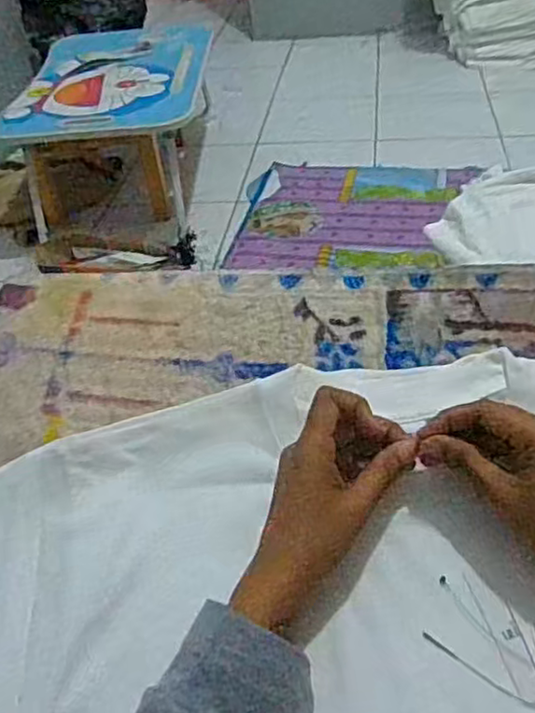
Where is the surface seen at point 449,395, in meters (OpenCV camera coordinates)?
(0.127, 0.027, 0.456)

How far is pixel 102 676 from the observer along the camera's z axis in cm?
40.2

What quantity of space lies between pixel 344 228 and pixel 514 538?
1046 millimetres

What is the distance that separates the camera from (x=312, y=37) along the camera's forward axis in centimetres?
234.6

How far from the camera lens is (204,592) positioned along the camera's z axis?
43.7 centimetres

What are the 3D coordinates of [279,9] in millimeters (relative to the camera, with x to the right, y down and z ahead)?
(45, -1276, 2403)

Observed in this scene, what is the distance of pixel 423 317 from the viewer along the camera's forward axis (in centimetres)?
54.7

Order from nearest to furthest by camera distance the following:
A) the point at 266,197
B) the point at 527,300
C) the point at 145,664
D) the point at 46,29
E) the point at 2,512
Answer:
the point at 145,664
the point at 2,512
the point at 527,300
the point at 266,197
the point at 46,29

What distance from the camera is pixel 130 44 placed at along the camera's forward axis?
61.48 inches

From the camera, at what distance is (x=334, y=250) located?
1.247 metres

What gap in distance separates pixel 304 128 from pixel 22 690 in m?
1.620

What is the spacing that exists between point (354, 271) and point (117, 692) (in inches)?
14.92

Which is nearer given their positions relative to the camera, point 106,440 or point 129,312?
point 106,440

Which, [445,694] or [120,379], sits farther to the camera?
[120,379]

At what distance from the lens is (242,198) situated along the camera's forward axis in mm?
1475

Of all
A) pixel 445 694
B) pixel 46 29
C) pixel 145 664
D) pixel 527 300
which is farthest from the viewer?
pixel 46 29

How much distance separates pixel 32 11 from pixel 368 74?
3.246 ft

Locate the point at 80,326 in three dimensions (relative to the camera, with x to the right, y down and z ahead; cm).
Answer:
(-16.6, -2.7, 59.0)

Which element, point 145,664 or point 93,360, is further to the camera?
point 93,360

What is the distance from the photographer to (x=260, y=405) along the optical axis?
1.570ft

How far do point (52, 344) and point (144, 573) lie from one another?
23.4 cm

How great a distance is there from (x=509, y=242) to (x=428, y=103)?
3.359ft

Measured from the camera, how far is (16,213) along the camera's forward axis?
1.550 m
